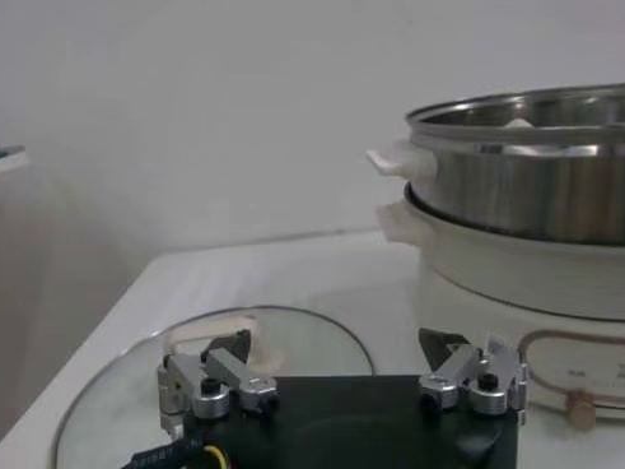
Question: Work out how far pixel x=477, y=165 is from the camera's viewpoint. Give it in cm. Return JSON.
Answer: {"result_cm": 28.8}

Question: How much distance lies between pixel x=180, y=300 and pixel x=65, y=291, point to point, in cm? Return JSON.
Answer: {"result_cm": 34.2}

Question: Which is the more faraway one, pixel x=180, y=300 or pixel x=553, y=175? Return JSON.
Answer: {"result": "pixel x=180, y=300"}

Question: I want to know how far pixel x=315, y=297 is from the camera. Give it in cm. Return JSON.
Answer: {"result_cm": 54.4}

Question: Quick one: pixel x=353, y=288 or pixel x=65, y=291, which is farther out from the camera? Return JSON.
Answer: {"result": "pixel x=65, y=291"}

